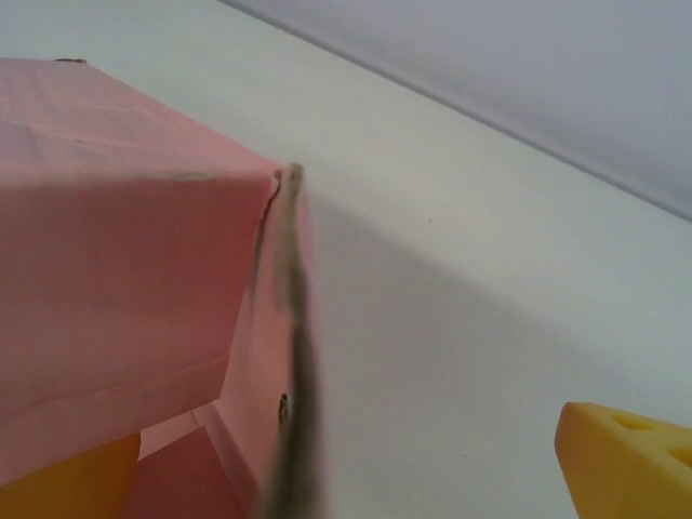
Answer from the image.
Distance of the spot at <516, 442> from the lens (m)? 0.261 m
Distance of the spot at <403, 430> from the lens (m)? 0.258 m
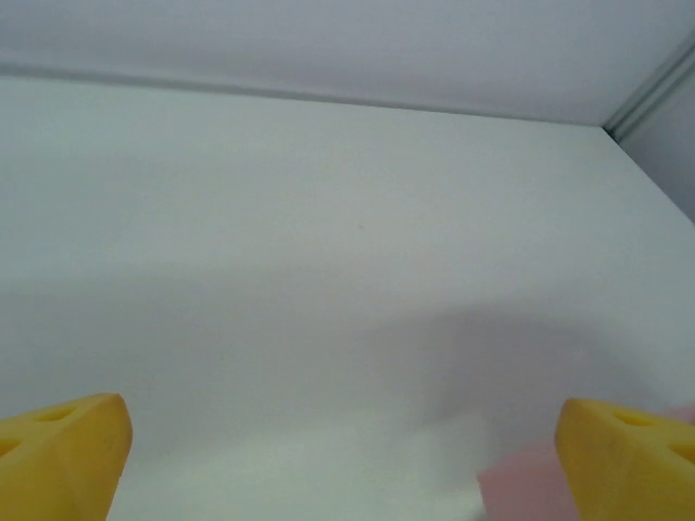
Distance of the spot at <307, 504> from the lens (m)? 0.224 m
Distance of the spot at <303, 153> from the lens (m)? 0.399 m
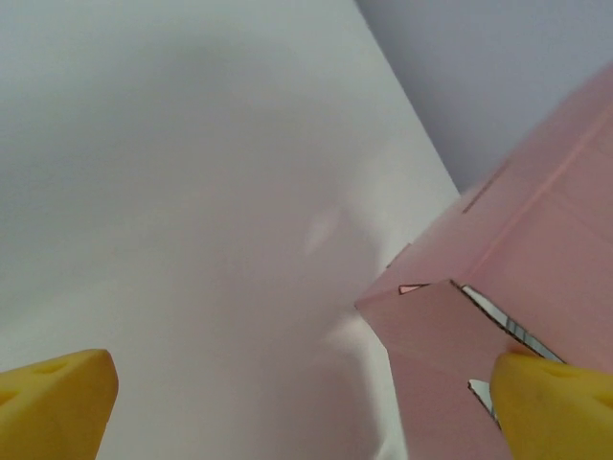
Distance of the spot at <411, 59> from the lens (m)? 0.649 m
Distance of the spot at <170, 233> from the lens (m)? 0.231 m
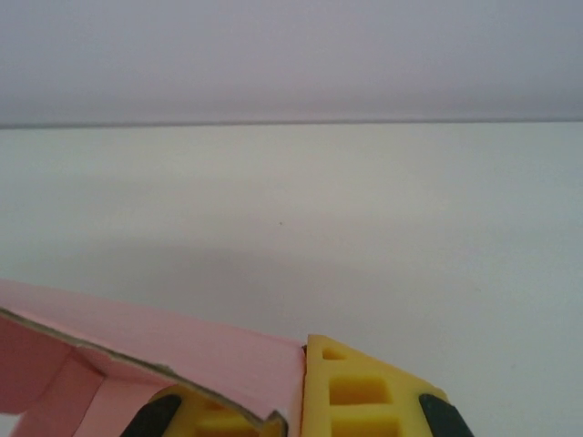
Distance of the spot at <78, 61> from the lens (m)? 0.460 m
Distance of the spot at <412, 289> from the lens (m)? 0.253 m
